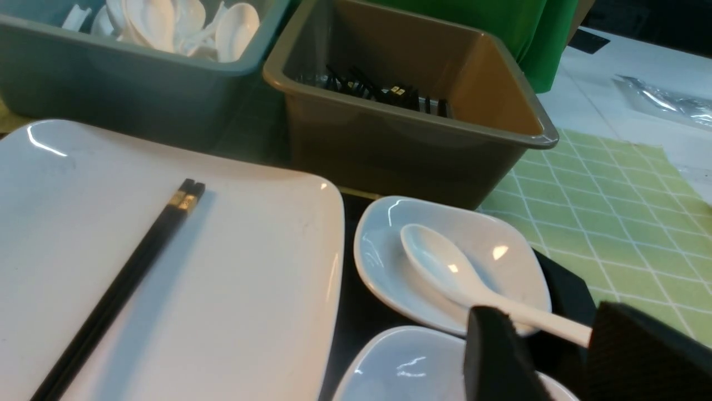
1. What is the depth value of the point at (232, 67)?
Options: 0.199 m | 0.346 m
0.346 m
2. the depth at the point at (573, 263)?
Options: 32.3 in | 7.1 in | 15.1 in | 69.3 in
15.1 in
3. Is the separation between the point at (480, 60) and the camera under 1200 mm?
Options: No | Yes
Yes
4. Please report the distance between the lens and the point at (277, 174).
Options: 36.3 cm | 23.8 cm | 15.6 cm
36.3 cm
